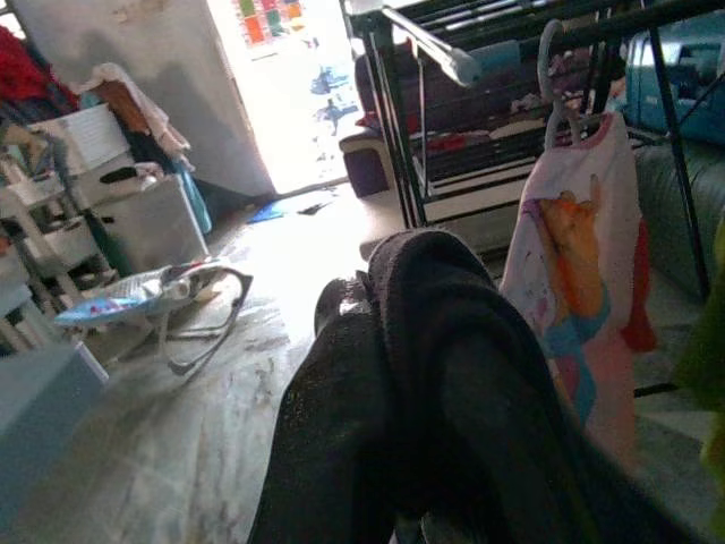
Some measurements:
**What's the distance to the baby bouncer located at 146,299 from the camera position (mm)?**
1454 mm.

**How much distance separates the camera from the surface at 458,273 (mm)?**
72 mm.

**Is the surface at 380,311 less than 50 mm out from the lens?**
Nope.

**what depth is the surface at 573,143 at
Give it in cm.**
43.8 cm.

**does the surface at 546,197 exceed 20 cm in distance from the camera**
Yep.

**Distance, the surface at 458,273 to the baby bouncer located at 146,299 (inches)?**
61.4 in.

